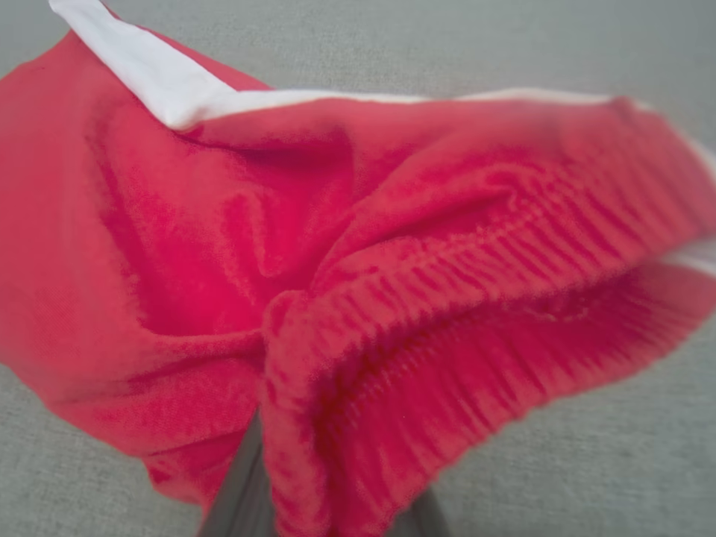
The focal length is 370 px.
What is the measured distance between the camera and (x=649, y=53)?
0.567 ft

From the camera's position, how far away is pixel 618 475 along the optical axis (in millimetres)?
94

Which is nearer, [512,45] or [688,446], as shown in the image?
[688,446]

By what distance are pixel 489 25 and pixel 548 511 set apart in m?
0.209

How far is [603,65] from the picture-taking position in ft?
0.560

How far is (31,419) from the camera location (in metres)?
0.111

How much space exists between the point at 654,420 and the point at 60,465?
6.90 inches

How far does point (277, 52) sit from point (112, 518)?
217 millimetres

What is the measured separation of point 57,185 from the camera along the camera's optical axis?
0.445 ft

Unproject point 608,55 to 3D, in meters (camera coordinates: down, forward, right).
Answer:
(-0.092, 0.174, 0.109)

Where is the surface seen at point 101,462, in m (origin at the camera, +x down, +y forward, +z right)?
(0.061, 0.103, -0.080)

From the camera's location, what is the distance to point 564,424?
100 millimetres

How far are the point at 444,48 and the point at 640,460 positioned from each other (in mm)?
184

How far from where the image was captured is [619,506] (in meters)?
0.091

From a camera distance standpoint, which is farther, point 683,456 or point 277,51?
point 277,51

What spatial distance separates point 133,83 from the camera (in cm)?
15.1

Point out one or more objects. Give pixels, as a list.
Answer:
- ribbed elastic waistband (476,246)

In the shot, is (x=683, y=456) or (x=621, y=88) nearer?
(x=683, y=456)
